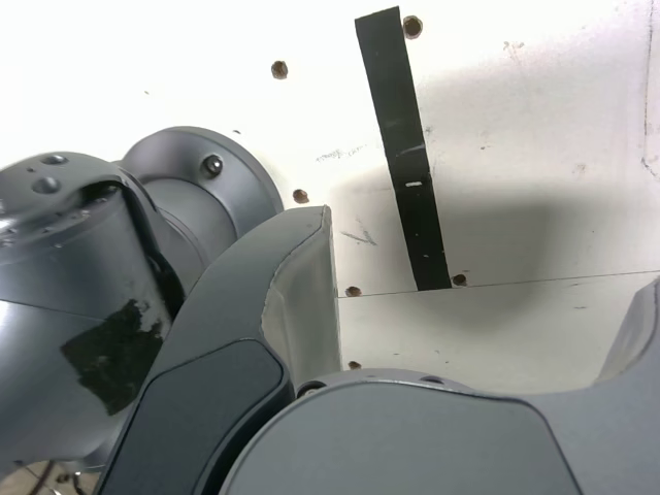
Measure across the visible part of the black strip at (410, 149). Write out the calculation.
Physical size ≈ 2.0 cm
Endpoints: (386, 154), (425, 147)
Apparent size = √((425 - 386)² + (154 - 147)²) = 40 px
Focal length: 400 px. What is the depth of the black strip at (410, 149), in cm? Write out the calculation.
Distance from the camera = focal length × physical size / apparent size = 400 × 2.0 / 40 = 20.0 cm
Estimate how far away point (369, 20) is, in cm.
17.5
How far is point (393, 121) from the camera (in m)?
0.195
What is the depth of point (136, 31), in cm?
20.0
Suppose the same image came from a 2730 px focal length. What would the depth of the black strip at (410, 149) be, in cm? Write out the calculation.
Distance from the camera = focal length × physical size / apparent size = 2730 × 2.0 / 40 = 136.5 cm
